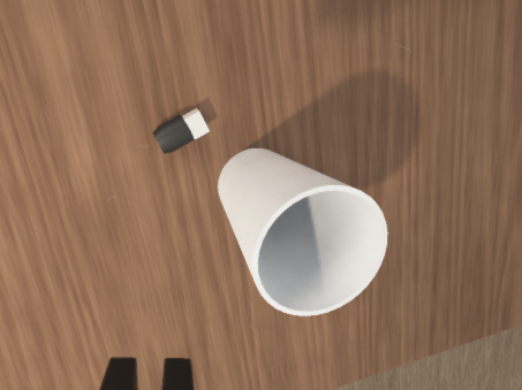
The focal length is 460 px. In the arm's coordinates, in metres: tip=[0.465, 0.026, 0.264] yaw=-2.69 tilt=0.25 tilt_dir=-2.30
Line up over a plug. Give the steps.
Plug: at (180, 131)
Spot straight below the gripper: (109, 155)
Error right in the picture ~ 0.047 m
Error up in the picture ~ 0.018 m
Picture right, in the arm's axes = (cos(yaw), sin(yaw)) = (cos(-2.69), sin(-2.69)) = (-0.900, -0.436)
Picture up, in the arm's axes = (-sin(yaw), cos(yaw)) = (0.436, -0.900)
Move = error right * picture right + error up * picture up = 0.047 * (-0.900, -0.436) + 0.018 * (0.436, -0.900) = (-0.034, -0.037) m
New position = tip + move = (0.465, 0.026) + (-0.034, -0.037) = (0.431, -0.011) m
Length of the move = sqrt((-0.034)**2 + (-0.037)**2) = 0.050 m
Lined up before the move (within 0.02 m)? 0.050 >= 0.02, so no
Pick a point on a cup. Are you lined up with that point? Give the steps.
Cup: at (307, 236)
Spot straight below the gripper: (109, 155)
Error right in the picture ~ 0.129 m
Error up in the picture ~ -0.050 m
Picture right, in the arm's axes = (cos(yaw), sin(yaw)) = (cos(-2.69), sin(-2.69)) = (-0.900, -0.436)
Picture up, in the arm's axes = (-sin(yaw), cos(yaw)) = (0.436, -0.900)
Move = error right * picture right + error up * picture up = 0.129 * (-0.900, -0.436) + (-0.050) * (0.436, -0.900) = (-0.138, -0.011) m
New position = tip + move = (0.465, 0.026) + (-0.138, -0.011) = (0.327, 0.015) m
Length of the move = sqrt((-0.138)**2 + (-0.011)**2) = 0.138 m
Lined up (within 0.02 m)? 0.138 >= 0.02, so no
